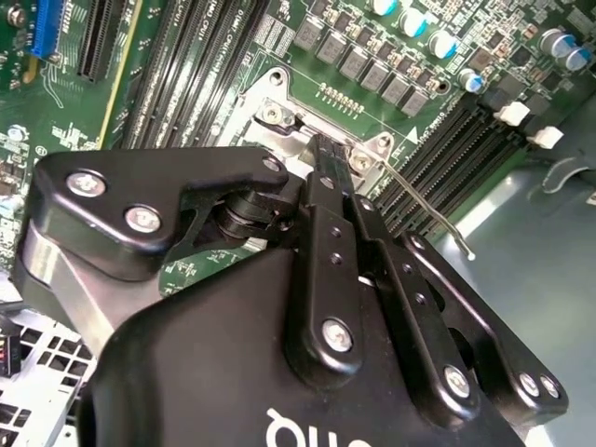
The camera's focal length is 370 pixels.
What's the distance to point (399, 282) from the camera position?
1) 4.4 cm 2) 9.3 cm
2) 9.3 cm
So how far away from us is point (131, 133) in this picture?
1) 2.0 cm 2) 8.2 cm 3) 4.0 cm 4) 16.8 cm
4) 16.8 cm
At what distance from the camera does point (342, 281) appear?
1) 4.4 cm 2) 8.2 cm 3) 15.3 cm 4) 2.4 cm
2) 8.2 cm
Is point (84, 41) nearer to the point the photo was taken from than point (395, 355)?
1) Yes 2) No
2) No
